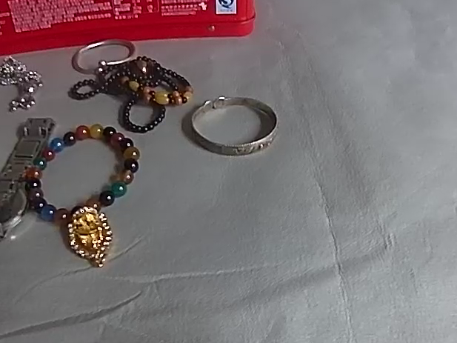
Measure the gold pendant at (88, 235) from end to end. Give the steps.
True span ≈ 2.3 cm
Edges: (79, 255), (100, 211)
Apparent span = √((100 - 79)² + (255 - 211)²) = 49 px
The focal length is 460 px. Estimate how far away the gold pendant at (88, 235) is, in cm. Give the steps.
Distance = focal length × true span / apparent span = 460 × 2.3 / 49 = 21.6 cm
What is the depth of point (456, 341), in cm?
16.5
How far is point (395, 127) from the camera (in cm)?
25.2
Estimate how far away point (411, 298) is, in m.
0.180
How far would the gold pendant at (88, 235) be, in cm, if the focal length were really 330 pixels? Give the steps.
Distance = focal length × true span / apparent span = 330 × 2.3 / 49 = 15.5 cm
